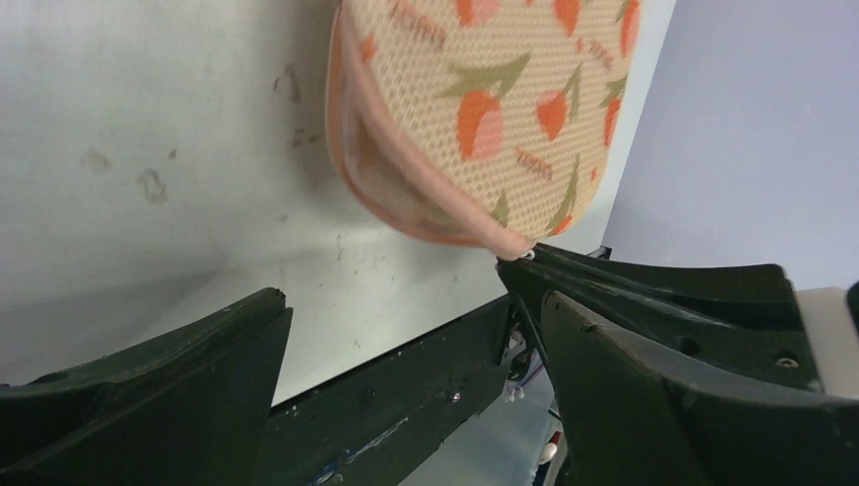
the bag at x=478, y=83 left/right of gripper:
Right.
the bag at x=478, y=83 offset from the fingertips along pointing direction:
4.9 cm.
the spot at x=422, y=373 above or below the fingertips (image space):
Below.
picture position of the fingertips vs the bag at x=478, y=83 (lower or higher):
Lower.
